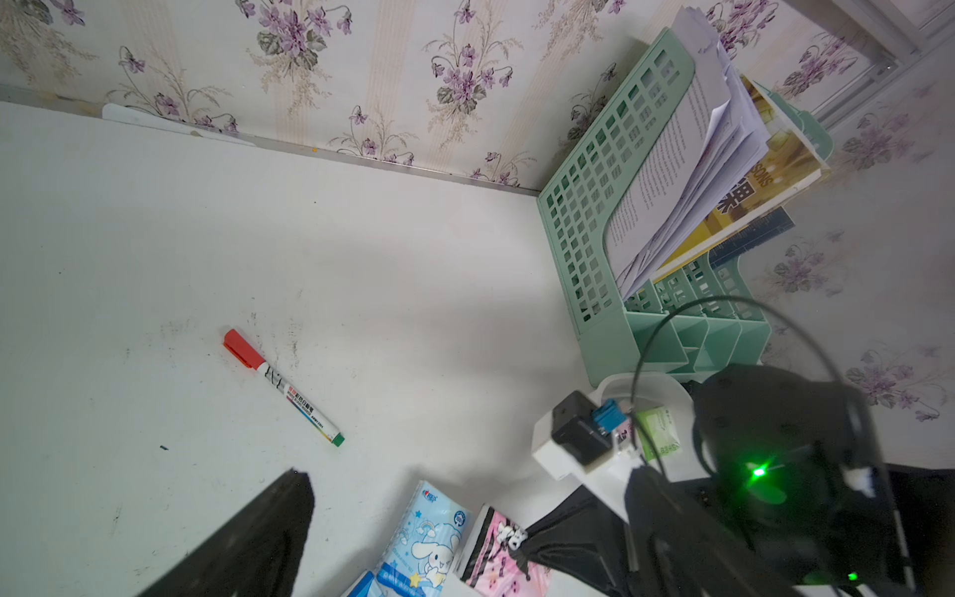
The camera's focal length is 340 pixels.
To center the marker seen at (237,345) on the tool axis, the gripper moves 0.216 m to the left and 0.090 m down.
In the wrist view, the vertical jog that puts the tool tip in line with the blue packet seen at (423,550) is 0.213 m down.
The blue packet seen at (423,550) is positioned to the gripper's left.
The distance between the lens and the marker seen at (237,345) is 0.308 m.
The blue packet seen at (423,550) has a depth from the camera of 0.276 m.
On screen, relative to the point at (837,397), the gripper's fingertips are lower.
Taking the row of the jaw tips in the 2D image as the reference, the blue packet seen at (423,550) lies below it.
